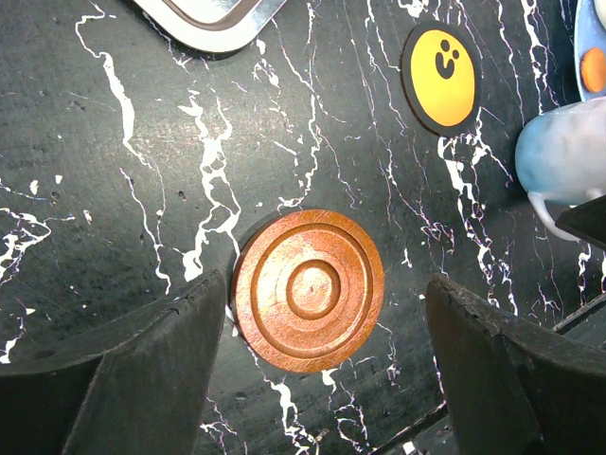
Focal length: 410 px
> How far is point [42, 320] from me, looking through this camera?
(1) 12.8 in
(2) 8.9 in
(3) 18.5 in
(2) 8.9 in
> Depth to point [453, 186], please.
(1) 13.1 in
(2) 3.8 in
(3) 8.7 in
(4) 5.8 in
(1) 13.1 in
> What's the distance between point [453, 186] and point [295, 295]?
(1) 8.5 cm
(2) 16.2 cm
(2) 16.2 cm
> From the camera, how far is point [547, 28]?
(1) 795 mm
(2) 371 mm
(2) 371 mm
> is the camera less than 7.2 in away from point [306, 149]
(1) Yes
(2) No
(2) No
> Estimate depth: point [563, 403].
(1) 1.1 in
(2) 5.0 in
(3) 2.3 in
(3) 2.3 in
